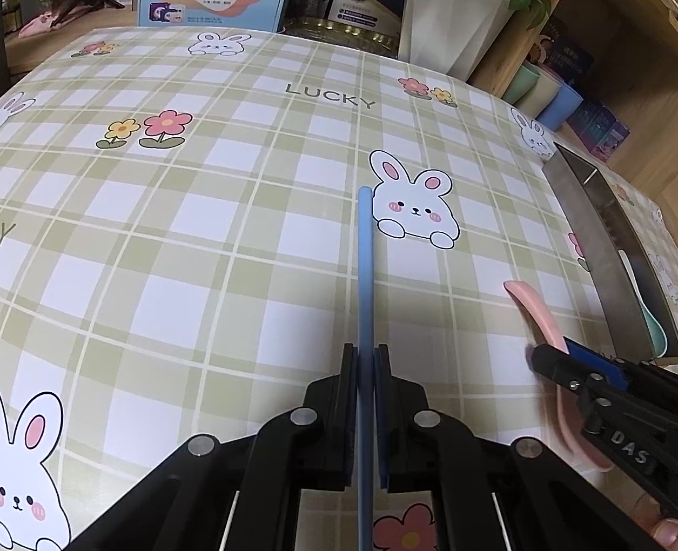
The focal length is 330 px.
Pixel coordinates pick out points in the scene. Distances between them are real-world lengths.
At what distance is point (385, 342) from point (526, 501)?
0.126 metres

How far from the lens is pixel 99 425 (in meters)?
0.111

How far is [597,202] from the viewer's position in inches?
13.18

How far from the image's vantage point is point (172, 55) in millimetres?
291

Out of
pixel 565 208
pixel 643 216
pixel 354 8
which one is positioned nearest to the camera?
pixel 565 208

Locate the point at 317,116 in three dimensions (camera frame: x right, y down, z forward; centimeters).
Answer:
(-2.1, -14.1, 27.2)

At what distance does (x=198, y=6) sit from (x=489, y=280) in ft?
1.922

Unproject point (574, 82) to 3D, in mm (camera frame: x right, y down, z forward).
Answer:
(593, -495, 584)

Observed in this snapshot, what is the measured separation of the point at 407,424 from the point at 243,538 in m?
0.050

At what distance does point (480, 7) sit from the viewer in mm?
306

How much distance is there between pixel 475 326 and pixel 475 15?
1.373ft

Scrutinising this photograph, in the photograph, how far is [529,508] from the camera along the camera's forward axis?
4.5 centimetres

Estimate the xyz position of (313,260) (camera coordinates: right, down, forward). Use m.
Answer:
(-0.014, -0.009, 0.189)

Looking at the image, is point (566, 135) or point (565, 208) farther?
point (566, 135)

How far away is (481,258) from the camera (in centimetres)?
22.5

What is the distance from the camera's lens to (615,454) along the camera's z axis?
84mm

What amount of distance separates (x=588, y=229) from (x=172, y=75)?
0.456 m

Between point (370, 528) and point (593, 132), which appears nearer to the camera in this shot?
point (370, 528)

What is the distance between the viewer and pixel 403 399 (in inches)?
3.48

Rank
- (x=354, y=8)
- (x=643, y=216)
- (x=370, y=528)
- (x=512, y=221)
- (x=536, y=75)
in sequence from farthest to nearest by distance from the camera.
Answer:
(x=354, y=8) > (x=643, y=216) > (x=536, y=75) > (x=512, y=221) > (x=370, y=528)

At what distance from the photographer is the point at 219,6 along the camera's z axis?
0.384 metres

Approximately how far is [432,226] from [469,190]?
7.3 centimetres

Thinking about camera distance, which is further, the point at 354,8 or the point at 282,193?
the point at 354,8
